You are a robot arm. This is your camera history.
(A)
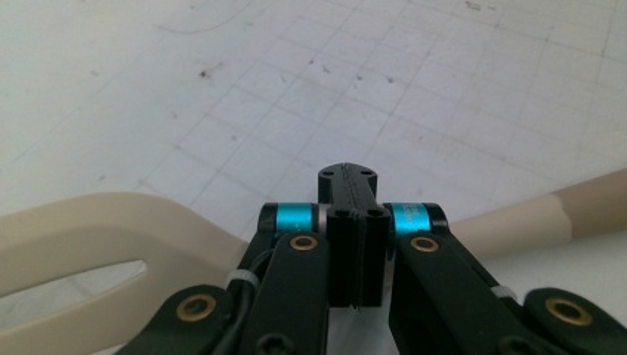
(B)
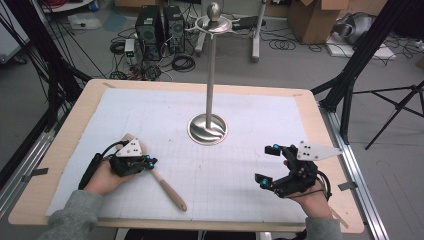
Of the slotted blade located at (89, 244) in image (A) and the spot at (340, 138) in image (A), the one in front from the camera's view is the slotted blade located at (89, 244) in image (A).
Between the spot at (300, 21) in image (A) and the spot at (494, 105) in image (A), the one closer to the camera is the spot at (494, 105) in image (A).
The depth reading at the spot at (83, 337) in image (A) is 0.09 meters.
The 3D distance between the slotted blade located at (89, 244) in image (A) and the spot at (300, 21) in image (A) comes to 0.14 meters.
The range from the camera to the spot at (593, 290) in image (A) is 0.10 meters.
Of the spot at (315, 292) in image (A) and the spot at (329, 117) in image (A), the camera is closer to the spot at (315, 292) in image (A).
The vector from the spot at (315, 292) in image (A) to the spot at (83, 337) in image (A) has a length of 0.08 meters.
